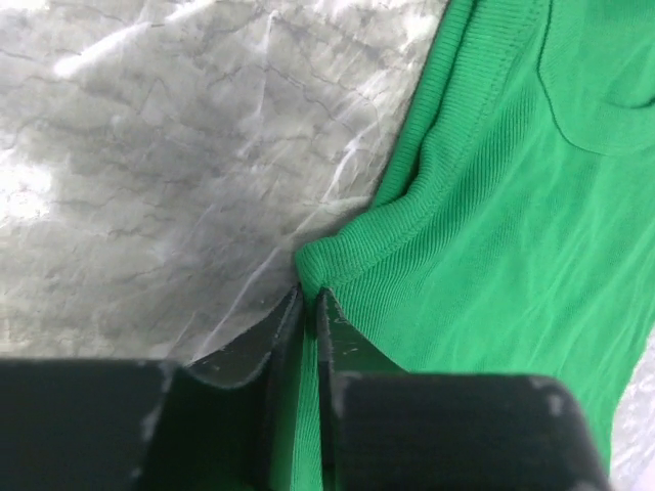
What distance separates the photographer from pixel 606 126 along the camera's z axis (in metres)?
0.198

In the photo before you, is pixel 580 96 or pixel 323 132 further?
pixel 580 96

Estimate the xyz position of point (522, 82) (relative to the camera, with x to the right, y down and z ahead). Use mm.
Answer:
(80, -67, 161)

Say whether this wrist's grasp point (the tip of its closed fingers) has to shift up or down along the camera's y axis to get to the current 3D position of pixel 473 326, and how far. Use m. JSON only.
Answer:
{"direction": "down", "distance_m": 0.024}

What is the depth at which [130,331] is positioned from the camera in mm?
127

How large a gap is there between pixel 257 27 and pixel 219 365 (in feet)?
0.297

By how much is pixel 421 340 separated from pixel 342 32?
0.136 metres

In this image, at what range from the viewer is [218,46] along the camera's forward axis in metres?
0.107

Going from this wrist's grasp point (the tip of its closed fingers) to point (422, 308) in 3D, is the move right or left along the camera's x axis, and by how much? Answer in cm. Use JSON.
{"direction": "right", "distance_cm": 5.0}

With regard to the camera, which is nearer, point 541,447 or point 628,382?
point 541,447

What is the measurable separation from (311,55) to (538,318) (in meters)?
0.205

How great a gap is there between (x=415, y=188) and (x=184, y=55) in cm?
8.9

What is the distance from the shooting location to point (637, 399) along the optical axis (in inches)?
16.78

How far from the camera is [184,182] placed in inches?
4.60

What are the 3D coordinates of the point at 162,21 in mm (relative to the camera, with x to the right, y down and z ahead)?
(-41, -57, 99)

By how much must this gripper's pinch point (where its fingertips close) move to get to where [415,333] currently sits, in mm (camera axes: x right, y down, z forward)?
(47, 22, 37)

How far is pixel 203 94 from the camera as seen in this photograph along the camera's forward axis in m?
0.110

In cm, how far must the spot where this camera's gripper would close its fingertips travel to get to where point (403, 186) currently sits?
5.5

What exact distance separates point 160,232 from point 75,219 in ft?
0.072

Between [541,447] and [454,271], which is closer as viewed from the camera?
[541,447]

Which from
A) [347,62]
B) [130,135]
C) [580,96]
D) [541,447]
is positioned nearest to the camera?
[541,447]

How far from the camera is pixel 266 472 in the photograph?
0.227 feet

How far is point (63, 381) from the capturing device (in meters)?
0.033

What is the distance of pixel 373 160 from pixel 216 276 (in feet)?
0.226

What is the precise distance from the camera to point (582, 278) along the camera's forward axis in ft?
0.820

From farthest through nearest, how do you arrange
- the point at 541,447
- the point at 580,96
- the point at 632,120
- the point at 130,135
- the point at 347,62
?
the point at 632,120 > the point at 580,96 > the point at 347,62 > the point at 130,135 > the point at 541,447

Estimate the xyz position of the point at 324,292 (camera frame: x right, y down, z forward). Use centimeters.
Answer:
(0.0, 1.5, 13.6)
